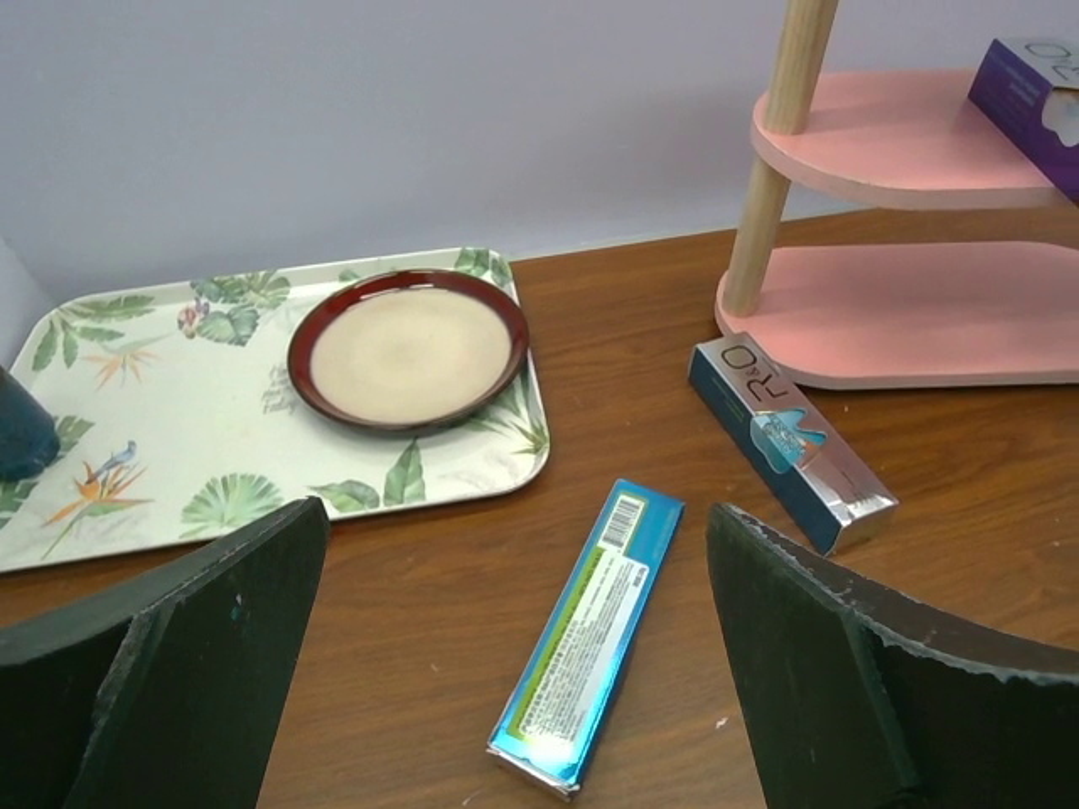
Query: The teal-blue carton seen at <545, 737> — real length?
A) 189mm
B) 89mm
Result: A)
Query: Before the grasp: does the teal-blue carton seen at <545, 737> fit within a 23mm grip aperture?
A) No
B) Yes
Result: A)
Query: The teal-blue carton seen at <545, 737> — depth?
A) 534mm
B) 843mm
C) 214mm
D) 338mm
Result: D)
